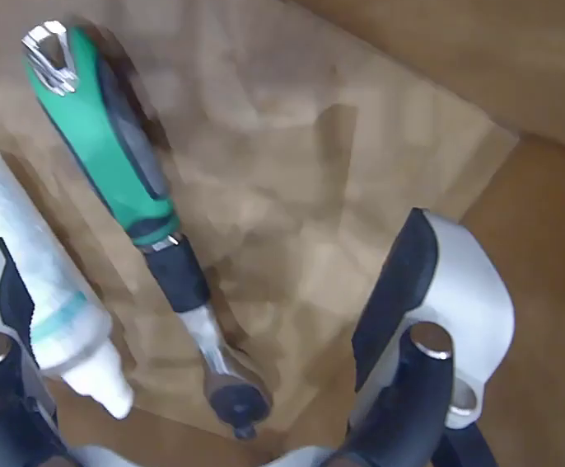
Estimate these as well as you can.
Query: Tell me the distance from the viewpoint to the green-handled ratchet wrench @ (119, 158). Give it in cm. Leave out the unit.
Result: 13.2
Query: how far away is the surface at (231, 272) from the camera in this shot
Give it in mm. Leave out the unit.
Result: 190
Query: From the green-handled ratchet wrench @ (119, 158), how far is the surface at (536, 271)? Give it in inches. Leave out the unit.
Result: 6.2
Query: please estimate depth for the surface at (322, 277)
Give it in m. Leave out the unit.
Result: 0.199
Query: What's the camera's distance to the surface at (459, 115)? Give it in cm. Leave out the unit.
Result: 16.9
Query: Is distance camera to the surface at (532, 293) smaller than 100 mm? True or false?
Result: False
